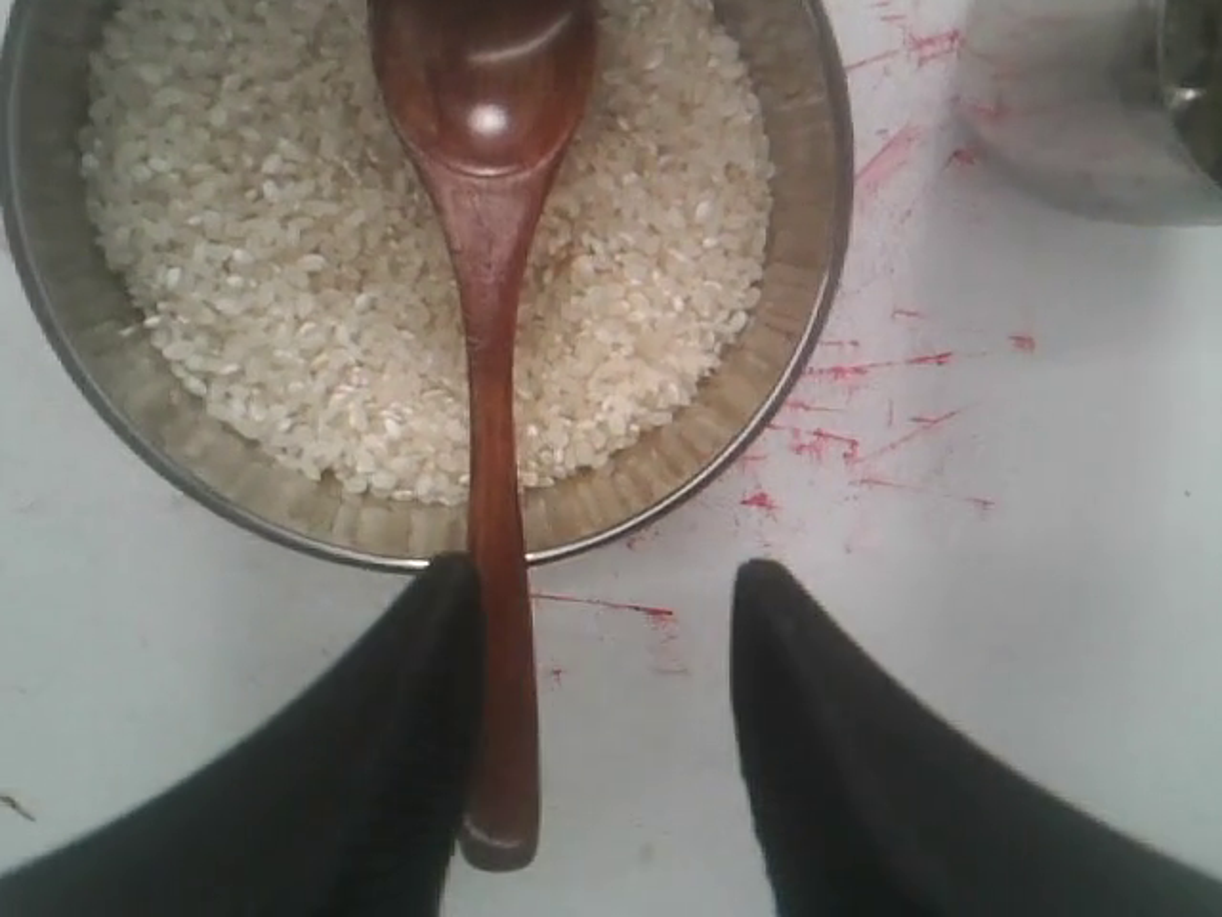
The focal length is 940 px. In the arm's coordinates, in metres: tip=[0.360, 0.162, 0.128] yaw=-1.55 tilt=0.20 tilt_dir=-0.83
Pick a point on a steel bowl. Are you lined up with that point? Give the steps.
Steel bowl: pixel (758, 363)
Where the gripper would land: (546, 485)
Error right in the picture ≈ 0.041 m
Error up in the picture ≈ 0.027 m
Picture right, in the arm's axes = (cos(yaw), sin(yaw)) = (cos(-1.55), sin(-1.55)) = (0.021, -1.000)
Picture up, in the arm's axes = (-sin(yaw), cos(yaw)) = (1.000, 0.021)
Move = error right × picture right + error up × picture up = 0.041 × (0.021, -1.000) + 0.027 × (1.000, 0.021) = (0.028, -0.040) m
Goal = tip + move = (0.360, 0.162) + (0.028, -0.040) = (0.388, 0.122) m
Distance to move = √(0.028² + (-0.040)²) = 0.049 m
Lined up (within 0.02 m)? 0.049 ≥ 0.02, so no
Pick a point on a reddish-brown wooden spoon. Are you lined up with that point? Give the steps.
Reddish-brown wooden spoon: pixel (493, 381)
Where the gripper would land: (546, 485)
Error right in the picture ≈ -0.011 m
Error up in the picture ≈ 0.024 m
Picture right, in the arm's axes = (cos(yaw), sin(yaw)) = (cos(-1.55), sin(-1.55)) = (0.021, -1.000)
Picture up, in the arm's axes = (-sin(yaw), cos(yaw)) = (1.000, 0.021)
Move = error right × picture right + error up × picture up = -0.011 × (0.021, -1.000) + 0.024 × (1.000, 0.021) = (0.024, 0.012) m
Goal = tip + move = (0.360, 0.162) + (0.024, 0.012) = (0.384, 0.174) m
Distance to move = √(0.024² + 0.012²) = 0.027 m
Lined up (within 0.02 m)? 0.027 ≥ 0.02, so no
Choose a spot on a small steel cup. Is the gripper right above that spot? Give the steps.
Small steel cup: pixel (1089, 117)
Where the gripper would land: (546, 485)
Error right in the picture ≈ 0.105 m
Error up in the picture ≈ 0.075 m
Picture right, in the arm's axes = (cos(yaw), sin(yaw)) = (cos(-1.55), sin(-1.55)) = (0.021, -1.000)
Picture up, in the arm's axes = (-sin(yaw), cos(yaw)) = (1.000, 0.021)
Move = error right × picture right + error up × picture up = 0.105 × (0.021, -1.000) + 0.075 × (1.000, 0.021) = (0.077, -0.103) m
Goal = tip + move = (0.360, 0.162) + (0.077, -0.103) = (0.437, 0.059) m
Distance to move = √(0.077² + (-0.103)²) = 0.129 m
Lined up (within 0.02 m)? 0.129 ≥ 0.02, so no
